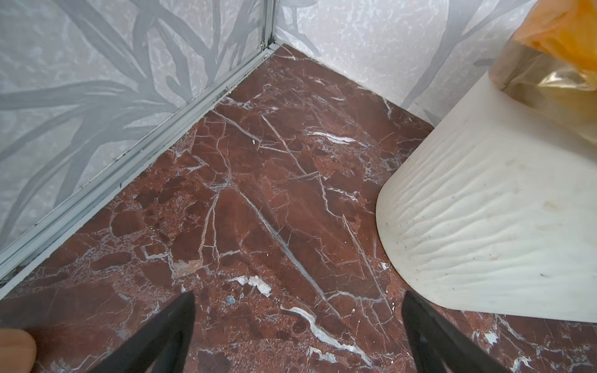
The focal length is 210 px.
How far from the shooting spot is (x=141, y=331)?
7.0cm

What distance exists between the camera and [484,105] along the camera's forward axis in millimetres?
179

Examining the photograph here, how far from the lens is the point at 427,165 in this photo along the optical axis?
0.786 feet

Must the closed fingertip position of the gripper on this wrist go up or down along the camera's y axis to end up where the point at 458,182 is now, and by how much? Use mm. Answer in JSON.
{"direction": "up", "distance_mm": 54}

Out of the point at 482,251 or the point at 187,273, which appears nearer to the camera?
the point at 482,251

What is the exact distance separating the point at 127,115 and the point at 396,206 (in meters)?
0.431

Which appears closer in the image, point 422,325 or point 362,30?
point 422,325

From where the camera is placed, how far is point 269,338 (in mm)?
243

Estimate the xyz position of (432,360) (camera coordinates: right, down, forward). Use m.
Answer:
(0.051, 0.061, 0.079)

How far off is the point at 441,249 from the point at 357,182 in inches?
6.62

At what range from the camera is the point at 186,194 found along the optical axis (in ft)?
0.978

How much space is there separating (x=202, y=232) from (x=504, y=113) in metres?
0.328

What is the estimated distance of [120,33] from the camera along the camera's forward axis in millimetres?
272

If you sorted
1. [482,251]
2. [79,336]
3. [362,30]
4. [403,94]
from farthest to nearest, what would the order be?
[403,94] → [362,30] → [79,336] → [482,251]

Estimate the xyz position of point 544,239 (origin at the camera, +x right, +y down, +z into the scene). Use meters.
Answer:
(0.176, 0.036, 0.148)

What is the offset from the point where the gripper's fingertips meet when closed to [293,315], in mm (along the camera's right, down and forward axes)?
(-3, 99, 165)

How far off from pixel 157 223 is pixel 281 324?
0.198 meters

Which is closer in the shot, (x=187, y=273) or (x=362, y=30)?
(x=187, y=273)

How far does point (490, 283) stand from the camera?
0.656ft

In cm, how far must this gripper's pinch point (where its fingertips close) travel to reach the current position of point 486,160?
18.8

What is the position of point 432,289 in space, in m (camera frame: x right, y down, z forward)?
(0.174, 0.125, 0.271)

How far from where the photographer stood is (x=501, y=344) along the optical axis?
296 millimetres

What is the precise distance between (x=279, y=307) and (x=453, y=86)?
0.532 meters

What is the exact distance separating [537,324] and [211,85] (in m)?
0.714

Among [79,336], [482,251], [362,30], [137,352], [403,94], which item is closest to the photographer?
[137,352]

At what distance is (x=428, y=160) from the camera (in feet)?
0.787

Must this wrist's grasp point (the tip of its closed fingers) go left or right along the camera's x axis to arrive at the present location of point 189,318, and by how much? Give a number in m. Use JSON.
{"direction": "left", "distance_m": 0.046}
